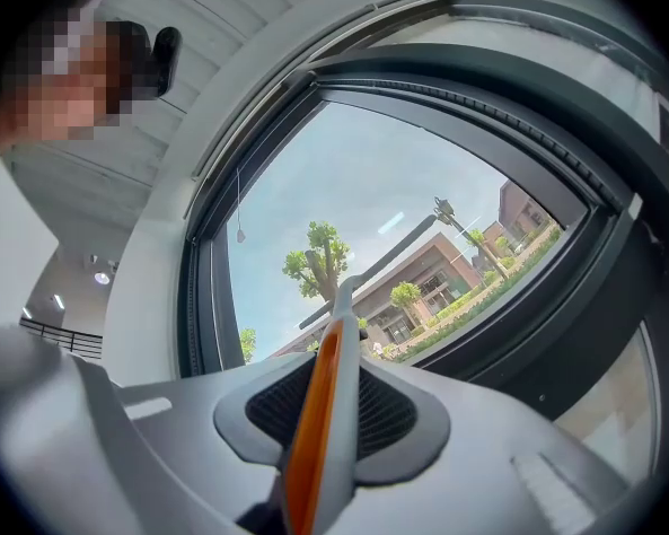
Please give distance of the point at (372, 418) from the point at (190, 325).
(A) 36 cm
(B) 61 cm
(B) 61 cm
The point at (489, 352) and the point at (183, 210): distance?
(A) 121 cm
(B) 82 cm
(A) 121 cm
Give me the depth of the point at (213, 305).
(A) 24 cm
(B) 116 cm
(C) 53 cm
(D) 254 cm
(C) 53 cm
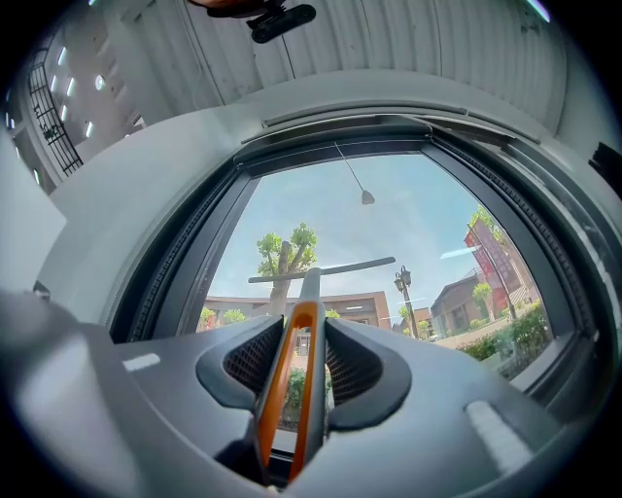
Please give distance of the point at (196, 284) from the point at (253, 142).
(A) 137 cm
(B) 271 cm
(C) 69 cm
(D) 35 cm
(C) 69 cm
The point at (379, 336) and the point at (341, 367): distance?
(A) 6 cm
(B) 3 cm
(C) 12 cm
(B) 3 cm
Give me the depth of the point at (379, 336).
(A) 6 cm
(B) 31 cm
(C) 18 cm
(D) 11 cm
(A) 6 cm
